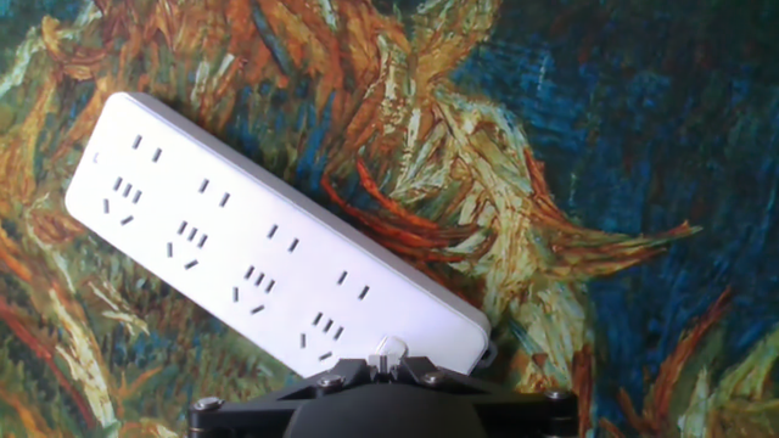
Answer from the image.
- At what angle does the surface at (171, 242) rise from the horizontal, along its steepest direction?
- 1°
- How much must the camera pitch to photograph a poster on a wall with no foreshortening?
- 75°
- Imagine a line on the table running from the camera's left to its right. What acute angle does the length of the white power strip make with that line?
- 31°
